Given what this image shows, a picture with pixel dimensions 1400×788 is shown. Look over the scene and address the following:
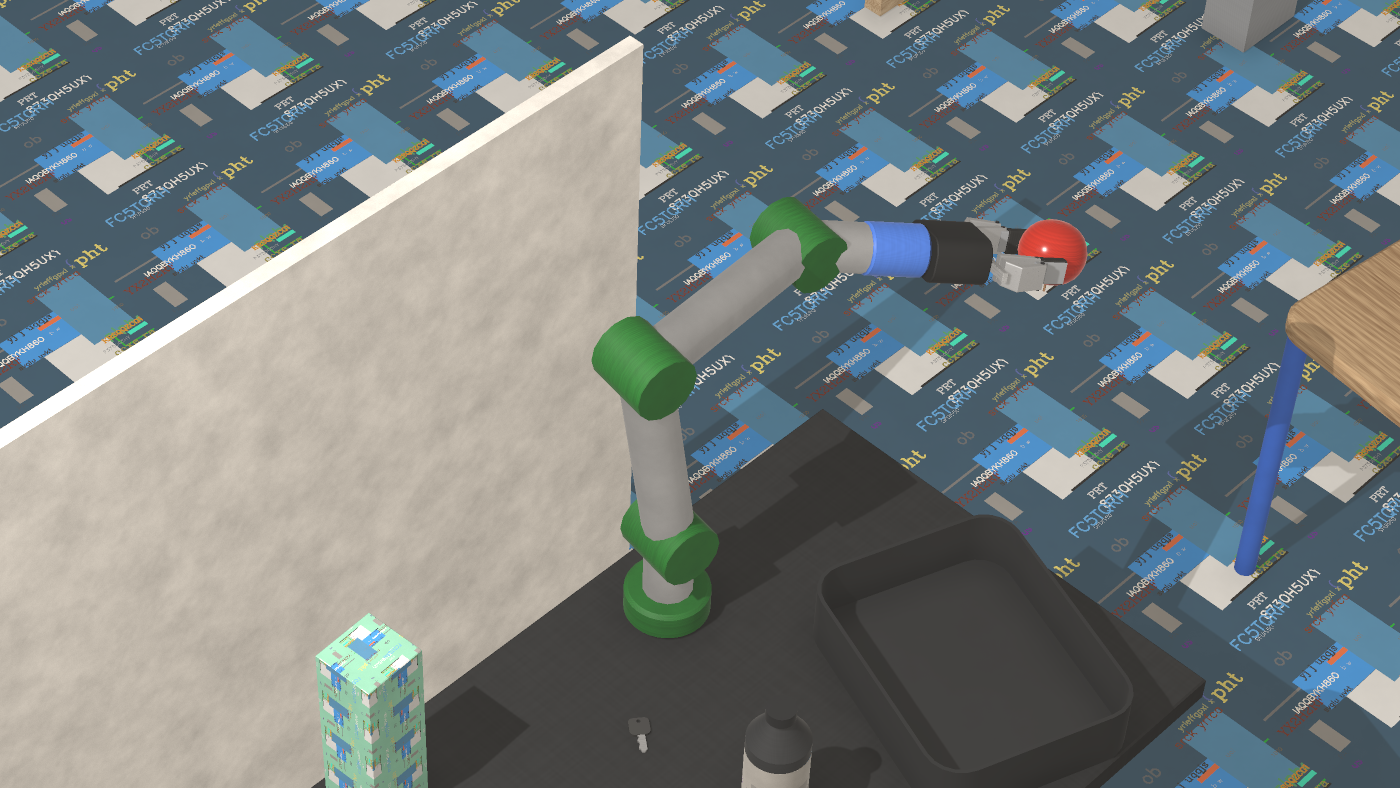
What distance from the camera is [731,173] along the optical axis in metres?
4.77

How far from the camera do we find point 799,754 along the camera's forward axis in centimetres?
304.0

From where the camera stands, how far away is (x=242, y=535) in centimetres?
334.9

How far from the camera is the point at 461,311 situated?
3.43 m

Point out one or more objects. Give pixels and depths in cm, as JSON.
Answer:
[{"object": "key", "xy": [640, 731], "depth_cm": 318.4}]

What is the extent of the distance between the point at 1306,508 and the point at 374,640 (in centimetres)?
176.4

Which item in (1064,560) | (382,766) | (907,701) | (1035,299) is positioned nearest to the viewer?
(382,766)

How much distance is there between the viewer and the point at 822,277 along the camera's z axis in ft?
10.65

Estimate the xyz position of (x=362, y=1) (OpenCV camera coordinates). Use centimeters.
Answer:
(-52.2, -60.7, 502.0)

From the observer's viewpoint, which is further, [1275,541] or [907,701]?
[1275,541]

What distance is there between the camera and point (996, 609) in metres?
3.31

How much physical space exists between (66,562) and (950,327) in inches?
68.23

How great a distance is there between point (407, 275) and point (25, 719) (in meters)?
0.59

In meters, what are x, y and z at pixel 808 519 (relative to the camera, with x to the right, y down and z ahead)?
(0.113, 0.131, 3.390)

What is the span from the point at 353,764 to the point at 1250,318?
196.4 centimetres

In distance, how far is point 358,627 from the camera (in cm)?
299.1

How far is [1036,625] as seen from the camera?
3.30m

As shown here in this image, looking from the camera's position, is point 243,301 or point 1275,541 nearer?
point 243,301
